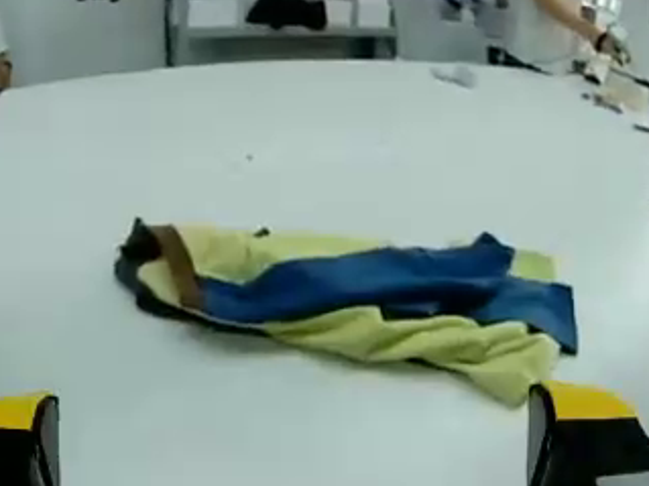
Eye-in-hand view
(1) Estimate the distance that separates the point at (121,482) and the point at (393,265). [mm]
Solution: It's about 256 mm.
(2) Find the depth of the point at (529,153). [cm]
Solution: That's 71.8 cm.
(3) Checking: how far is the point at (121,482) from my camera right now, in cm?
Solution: The depth is 20.8 cm.
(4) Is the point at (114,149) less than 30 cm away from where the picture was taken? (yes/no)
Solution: No
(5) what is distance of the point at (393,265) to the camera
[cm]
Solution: It's about 34.7 cm away.
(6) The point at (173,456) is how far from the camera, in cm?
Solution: 23.2 cm or so.
